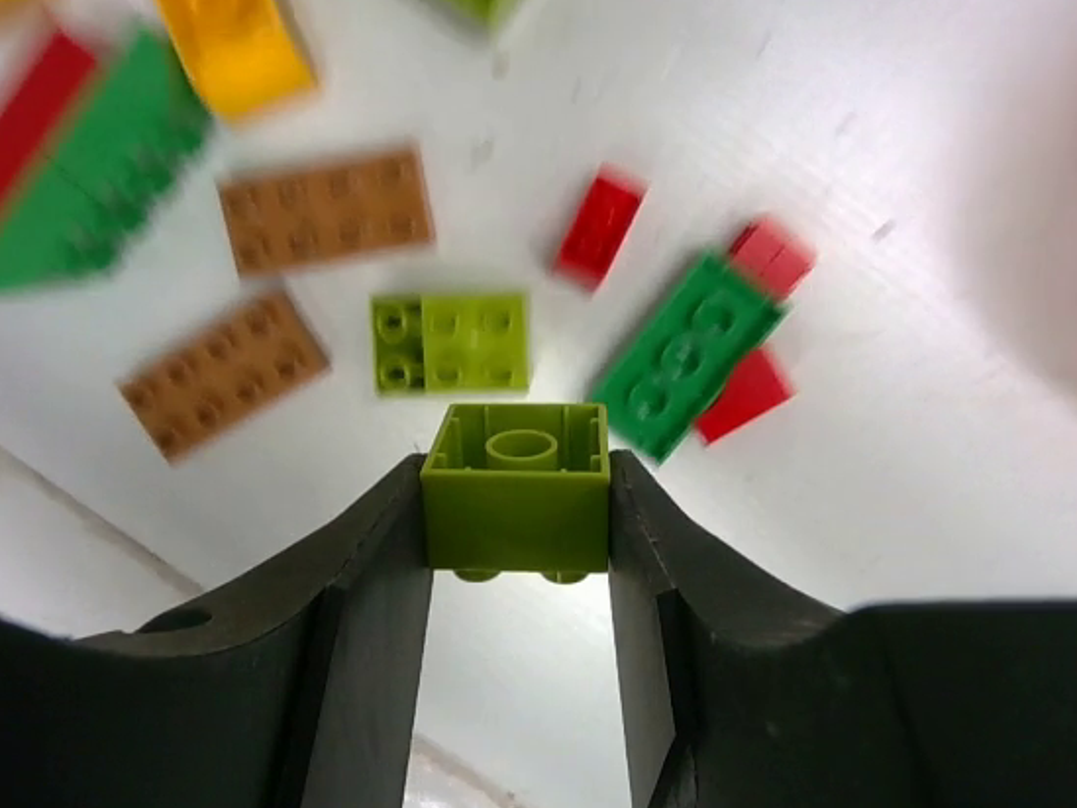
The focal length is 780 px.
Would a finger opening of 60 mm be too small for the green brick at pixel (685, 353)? no
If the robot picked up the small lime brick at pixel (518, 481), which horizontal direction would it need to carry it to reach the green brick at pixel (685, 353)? right
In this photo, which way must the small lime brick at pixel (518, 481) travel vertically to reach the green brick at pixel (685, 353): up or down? up
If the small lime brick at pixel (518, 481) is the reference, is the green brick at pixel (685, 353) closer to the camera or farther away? farther
